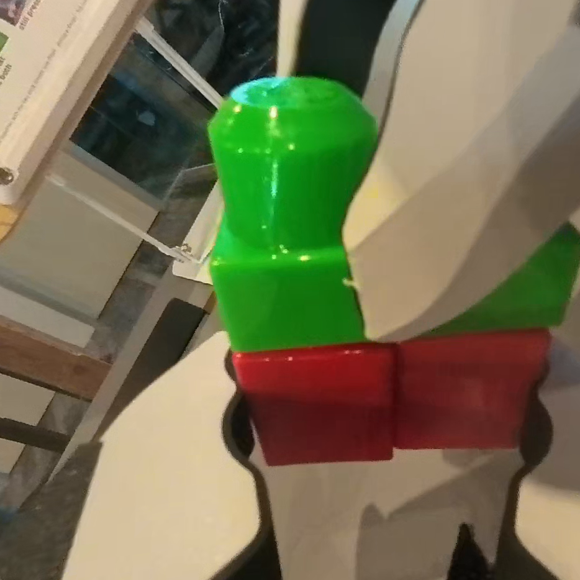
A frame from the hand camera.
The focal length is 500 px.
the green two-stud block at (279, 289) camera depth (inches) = 3.4
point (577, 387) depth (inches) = 3.6
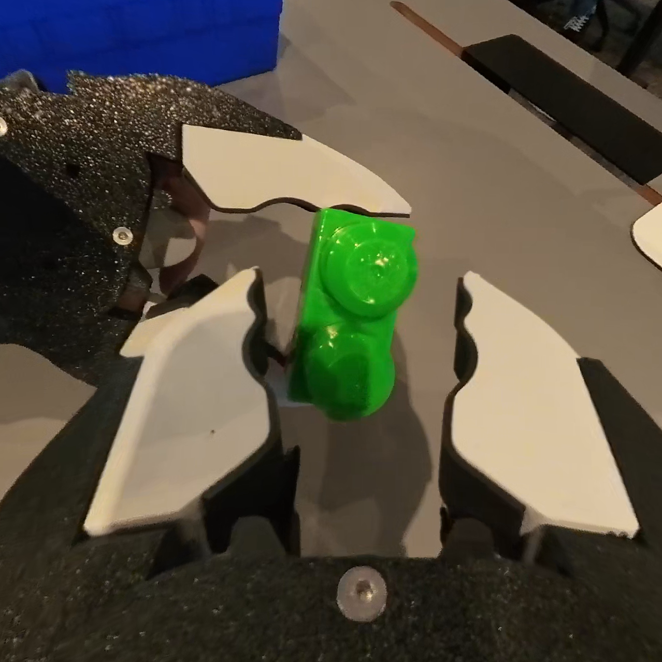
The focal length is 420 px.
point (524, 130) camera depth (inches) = 15.3
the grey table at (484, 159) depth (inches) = 14.2
